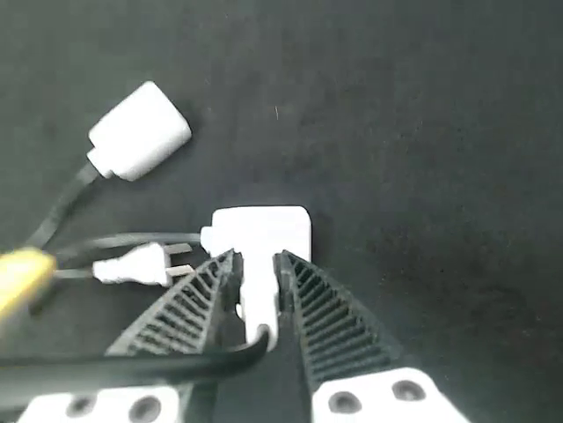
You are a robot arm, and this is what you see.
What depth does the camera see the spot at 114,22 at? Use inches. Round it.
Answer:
10 inches.
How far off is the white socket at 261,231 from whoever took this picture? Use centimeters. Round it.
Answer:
19 centimeters.
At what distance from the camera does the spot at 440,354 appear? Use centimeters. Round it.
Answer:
20 centimeters.
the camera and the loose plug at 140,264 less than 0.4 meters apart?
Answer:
Yes.
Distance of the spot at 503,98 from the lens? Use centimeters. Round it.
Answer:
21 centimeters.
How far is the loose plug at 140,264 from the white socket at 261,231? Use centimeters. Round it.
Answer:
7 centimeters.
